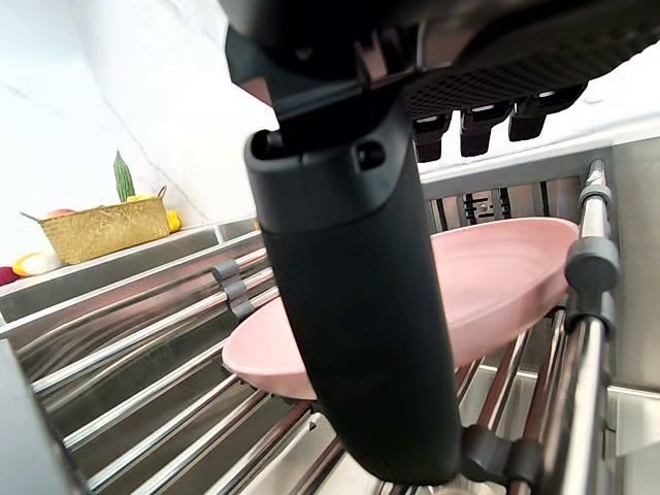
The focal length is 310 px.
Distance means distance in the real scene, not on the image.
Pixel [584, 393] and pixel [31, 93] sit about 121 centimeters from each other.
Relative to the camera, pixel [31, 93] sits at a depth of 79 centimeters.
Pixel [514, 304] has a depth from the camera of 13 centimeters.
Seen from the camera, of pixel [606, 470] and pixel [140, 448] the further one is pixel [606, 470].
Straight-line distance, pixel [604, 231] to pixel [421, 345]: 16 centimeters.
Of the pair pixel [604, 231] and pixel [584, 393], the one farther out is pixel [604, 231].
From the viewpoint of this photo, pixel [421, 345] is 6 centimeters away.
